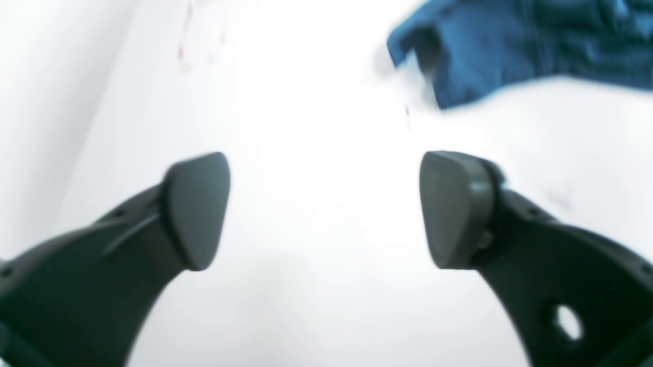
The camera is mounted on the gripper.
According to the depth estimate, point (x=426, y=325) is 0.178 m from the camera.
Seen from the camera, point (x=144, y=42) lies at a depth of 0.448 m.
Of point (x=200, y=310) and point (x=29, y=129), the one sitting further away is point (x=29, y=129).
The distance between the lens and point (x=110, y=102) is 0.413 m.
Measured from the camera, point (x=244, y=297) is 0.228 m away.
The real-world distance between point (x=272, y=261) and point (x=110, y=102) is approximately 0.386 m.
